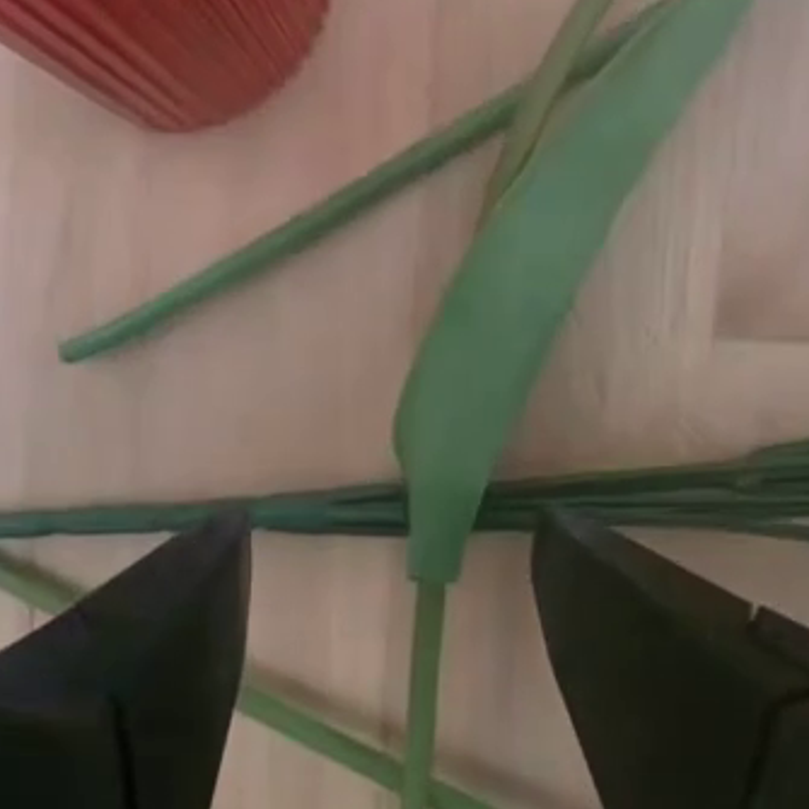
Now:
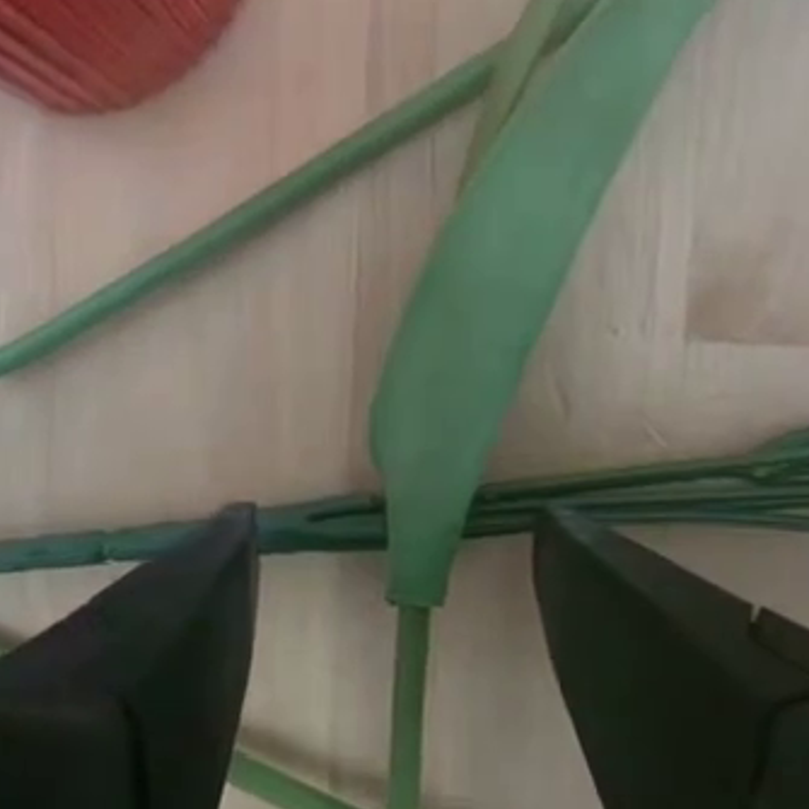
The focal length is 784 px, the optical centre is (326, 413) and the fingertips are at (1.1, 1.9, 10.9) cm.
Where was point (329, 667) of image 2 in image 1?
[381, 628]
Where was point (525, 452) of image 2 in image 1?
[551, 450]
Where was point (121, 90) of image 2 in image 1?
[213, 109]
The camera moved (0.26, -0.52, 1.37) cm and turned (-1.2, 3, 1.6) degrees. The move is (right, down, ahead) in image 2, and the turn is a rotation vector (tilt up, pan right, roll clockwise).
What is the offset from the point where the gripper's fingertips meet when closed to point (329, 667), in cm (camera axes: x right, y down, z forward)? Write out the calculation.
Match in image 1: (381, 628)
Lens distortion: small
Without the rotation = (381, 628) rotated by (1.2, -3, -1.6) degrees = (345, 609)
Shift in y = 609 - 667 = -58 px
Pixels from centre = 609 - 413 = 196 px
Depth = (focal length * move down - pixels from centre * move ahead) / shift = (784 * (-0.52) - 196 * 1.37) / (-58) = (-407.68 - 268.52) / (-58) = -676.2 / (-58) = 11.7 cm
Right of the camera = (x - centre x) * depth / focal length = (329 - 326) * 11.7 / 784 = 0.0 cm
Down from the camera = (y - centre y) * depth / focal length = (667 - 413) * 11.7 / 784 = 3.8 cm
From the fingertips = (right, down, depth) - fingertips = (0.0, 3.8, 11.7) - (1.1, 1.9, 10.9) = (-1.1, 1.9, 0.8) cm
Would the fingertips close on that exact spot? no
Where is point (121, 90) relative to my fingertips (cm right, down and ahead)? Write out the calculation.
Match in image 1: (213, 109)
Lens distortion: small
Without the rotation = (213, 109) rotated by (1.2, -3, -1.6) degrees = (161, 91)
Shift in x = 161 - 121 = 40 px
Pixels from centre = 161 - 326 = -165 px
Depth = (focal length * move right - pixels from centre * move ahead) / shift = (784 * 0.26 - (-165) * 1.37) / 40 = (203.84 - (-226.05)) / 40 = 429.89 / 40 = 10.7 cm
Right of the camera = (x - centre x) * depth / focal length = (121 - 326) * 10.7 / 784 = -2.8 cm
Down from the camera = (y - centre y) * depth / focal length = (90 - 413) * 10.7 / 784 = -4.4 cm
From the fingertips = (right, down, depth) - fingertips = (-2.8, -4.4, 10.7) - (1.1, 1.9, 10.9) = (-3.9, -6.3, -0.2) cm
Would the fingertips close on that exact spot? no
